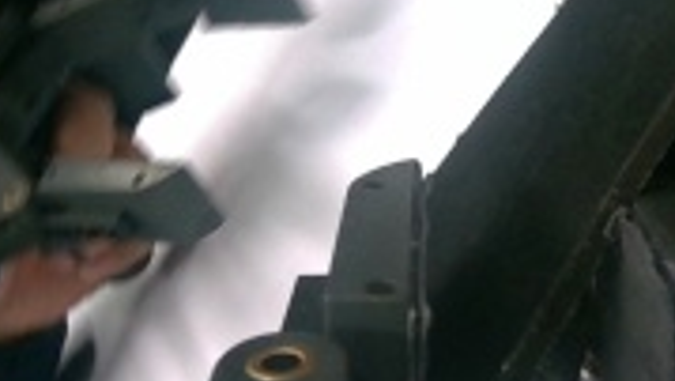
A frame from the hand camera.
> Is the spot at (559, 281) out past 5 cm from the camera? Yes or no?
Yes.
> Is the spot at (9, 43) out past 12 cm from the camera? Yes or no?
Yes.
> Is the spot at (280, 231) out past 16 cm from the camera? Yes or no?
Yes.
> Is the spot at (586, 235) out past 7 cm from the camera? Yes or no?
Yes.
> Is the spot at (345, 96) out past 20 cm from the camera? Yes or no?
Yes.
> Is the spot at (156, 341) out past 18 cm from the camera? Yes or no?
Yes.
